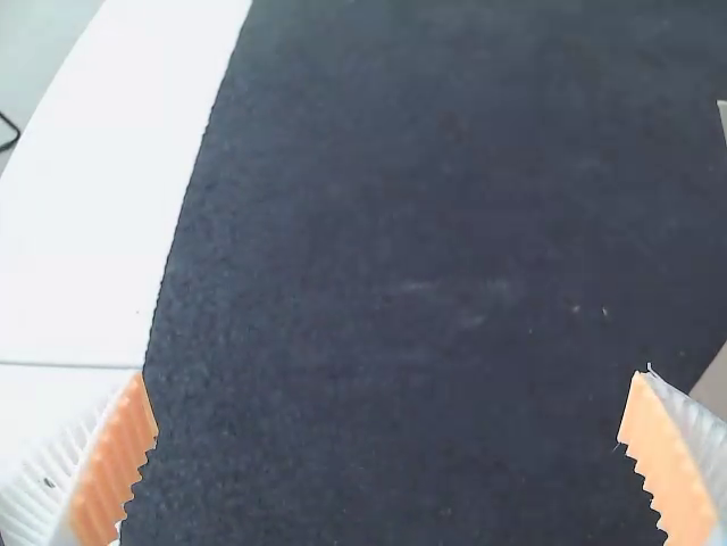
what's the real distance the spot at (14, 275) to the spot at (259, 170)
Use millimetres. About 241 millimetres.
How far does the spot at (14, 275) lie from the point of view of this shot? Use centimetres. About 45.1 centimetres.
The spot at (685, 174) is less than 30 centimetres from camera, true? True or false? False.
